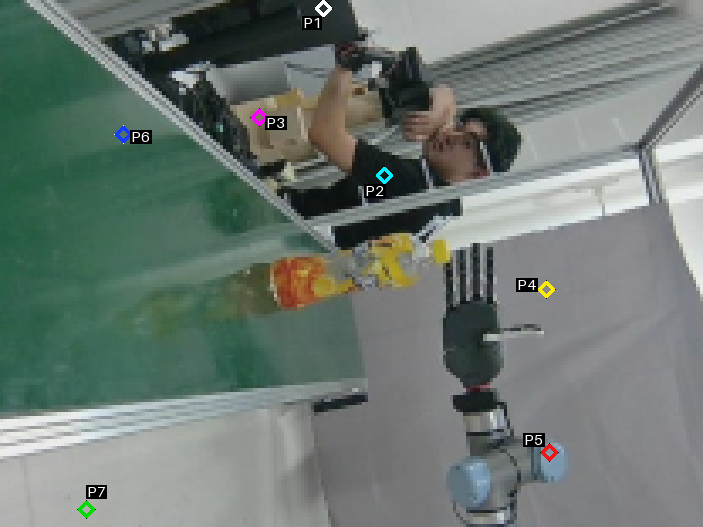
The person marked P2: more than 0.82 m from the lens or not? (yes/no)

yes

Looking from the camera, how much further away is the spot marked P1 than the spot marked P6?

about 0.80 m

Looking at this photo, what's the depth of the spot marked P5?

about 1.26 m

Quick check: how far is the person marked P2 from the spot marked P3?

about 0.39 m

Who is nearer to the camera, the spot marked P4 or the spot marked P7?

the spot marked P7

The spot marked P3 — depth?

about 2.03 m

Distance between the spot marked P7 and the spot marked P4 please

about 1.24 m

